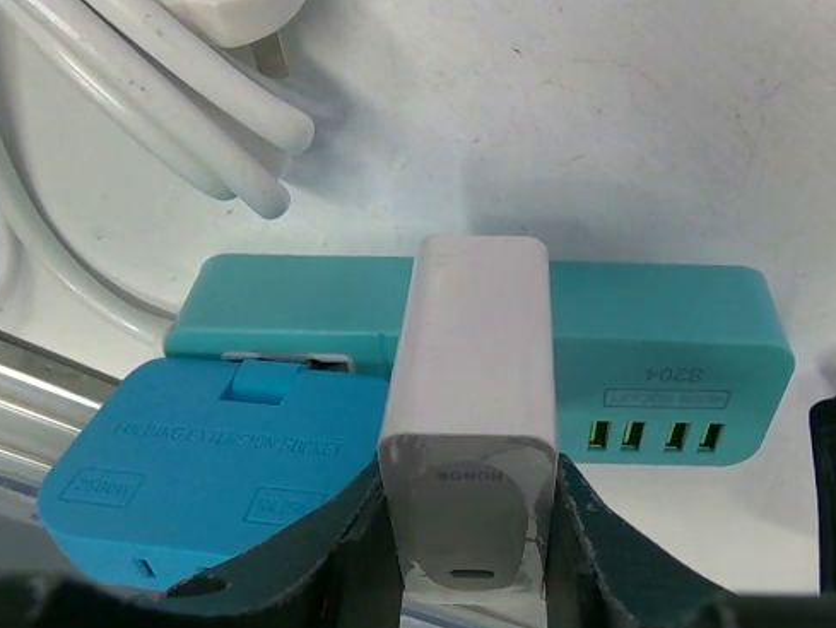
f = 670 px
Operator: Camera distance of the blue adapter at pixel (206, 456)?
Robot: 14.0 centimeters
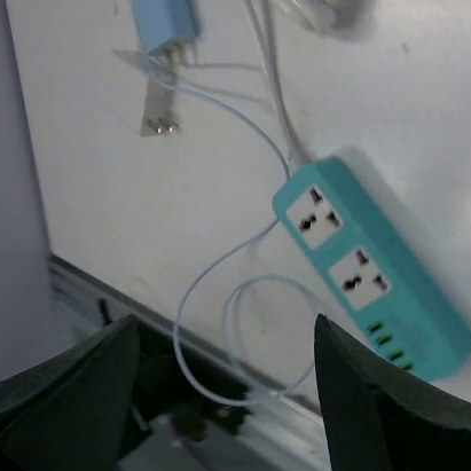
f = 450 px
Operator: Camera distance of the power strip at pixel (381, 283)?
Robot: 28.0 centimeters
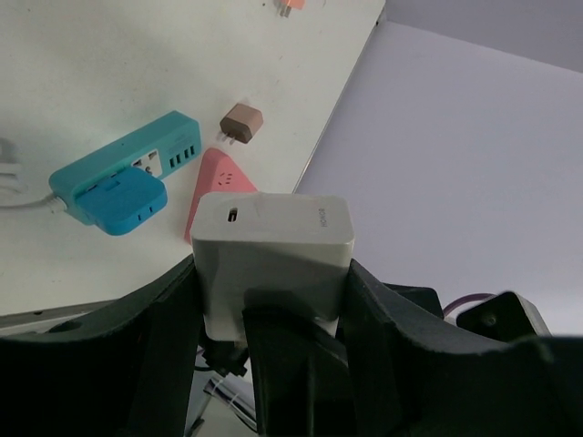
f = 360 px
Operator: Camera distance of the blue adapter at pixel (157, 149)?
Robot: 36.8 centimeters
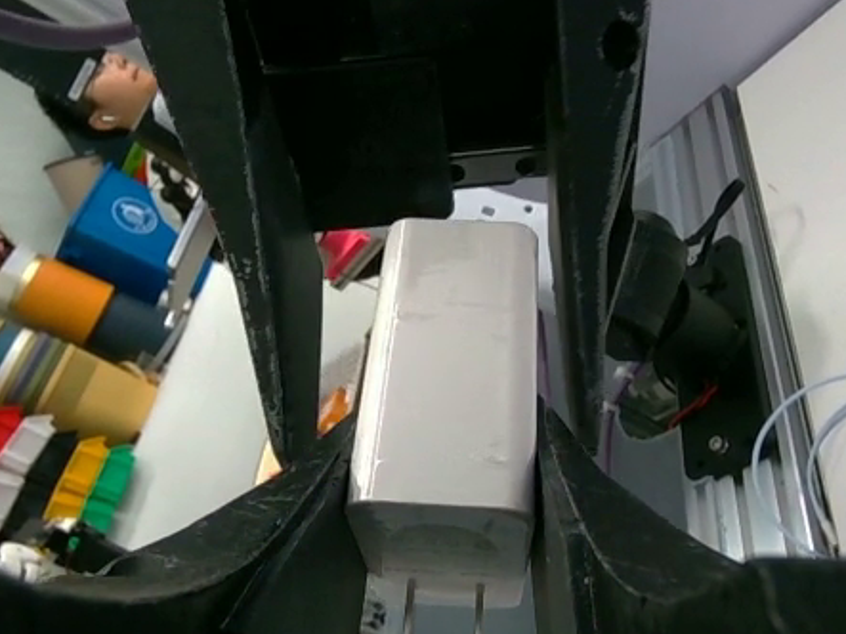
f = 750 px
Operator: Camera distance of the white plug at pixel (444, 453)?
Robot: 11.2 centimeters
